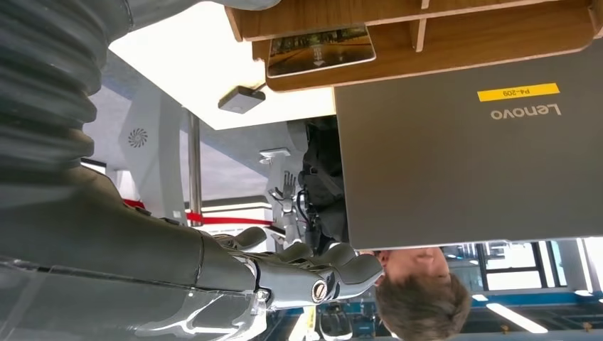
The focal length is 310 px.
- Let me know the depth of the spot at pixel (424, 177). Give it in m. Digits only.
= 0.290
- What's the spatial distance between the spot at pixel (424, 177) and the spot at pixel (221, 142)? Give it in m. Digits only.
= 3.150
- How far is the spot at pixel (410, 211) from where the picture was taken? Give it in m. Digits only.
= 0.280
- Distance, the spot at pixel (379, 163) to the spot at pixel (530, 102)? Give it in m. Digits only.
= 0.160
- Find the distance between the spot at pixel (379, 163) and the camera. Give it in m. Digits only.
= 0.302
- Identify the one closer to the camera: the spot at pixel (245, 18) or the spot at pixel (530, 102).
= spot at pixel (245, 18)
